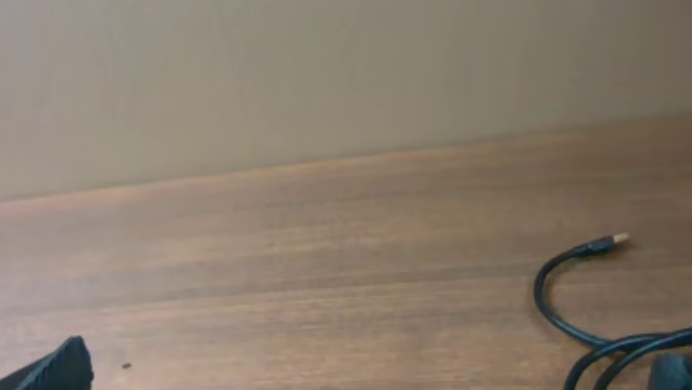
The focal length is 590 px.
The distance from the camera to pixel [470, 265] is 43.0 cm.
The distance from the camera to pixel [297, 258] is 48.5 cm.
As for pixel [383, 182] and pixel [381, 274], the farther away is pixel [383, 182].
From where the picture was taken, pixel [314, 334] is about 39.9 cm away.
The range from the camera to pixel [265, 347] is 39.8 cm.
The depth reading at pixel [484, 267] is 42.5 cm.
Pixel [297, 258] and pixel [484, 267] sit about 15.2 cm from each other.
